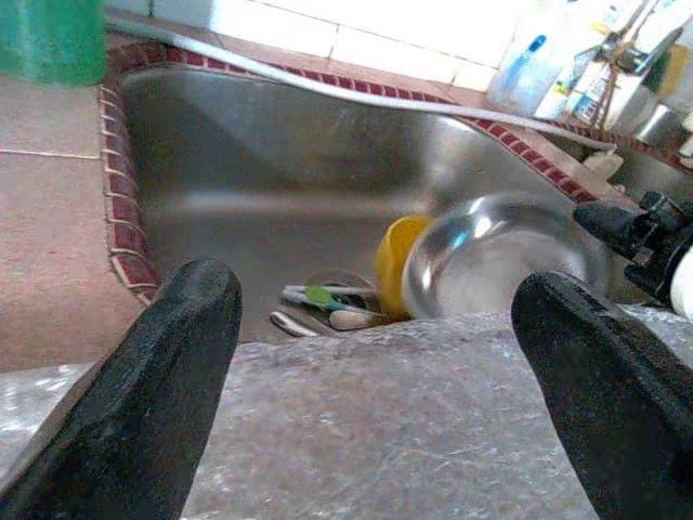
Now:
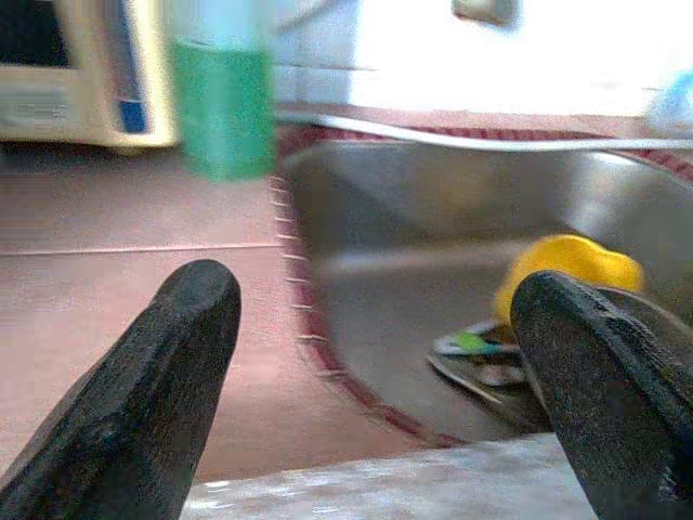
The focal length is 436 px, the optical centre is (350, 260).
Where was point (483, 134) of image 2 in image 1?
[347, 84]
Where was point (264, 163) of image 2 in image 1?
[91, 70]
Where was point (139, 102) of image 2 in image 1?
out of view
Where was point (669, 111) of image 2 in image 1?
[505, 88]
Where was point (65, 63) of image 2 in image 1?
out of view
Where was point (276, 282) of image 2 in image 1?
[90, 195]
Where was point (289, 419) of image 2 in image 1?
[81, 327]
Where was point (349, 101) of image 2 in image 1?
[207, 25]
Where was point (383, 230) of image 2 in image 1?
[240, 170]
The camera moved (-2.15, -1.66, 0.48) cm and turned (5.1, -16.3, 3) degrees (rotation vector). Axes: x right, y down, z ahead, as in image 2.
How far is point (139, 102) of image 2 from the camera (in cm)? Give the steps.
Match in image 1: out of view, so can't triangulate
Estimated depth ≈ 25.7 cm
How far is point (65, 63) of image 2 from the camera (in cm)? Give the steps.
Match in image 1: out of view, so can't triangulate
Estimated depth ≈ 23.7 cm
